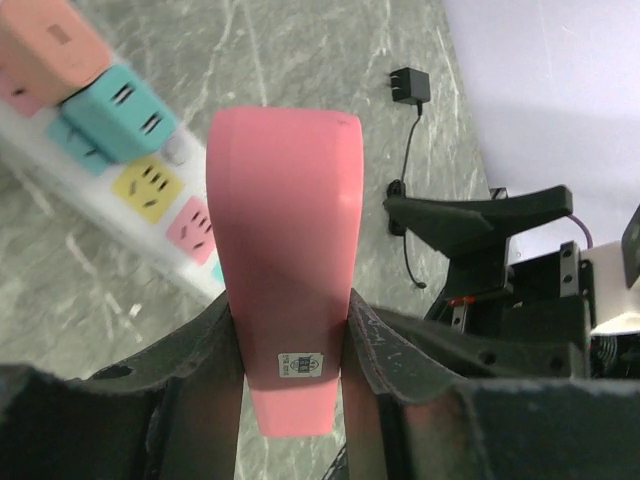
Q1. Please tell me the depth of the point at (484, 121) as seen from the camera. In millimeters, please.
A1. about 737 millimeters

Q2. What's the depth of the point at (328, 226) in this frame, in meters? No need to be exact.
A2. about 0.09 meters

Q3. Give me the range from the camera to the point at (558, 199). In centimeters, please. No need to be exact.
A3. about 28 centimeters

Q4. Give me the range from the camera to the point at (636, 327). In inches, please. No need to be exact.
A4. about 9 inches

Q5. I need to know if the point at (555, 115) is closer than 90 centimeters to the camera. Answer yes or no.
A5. yes

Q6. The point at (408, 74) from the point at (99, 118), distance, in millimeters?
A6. about 384 millimeters

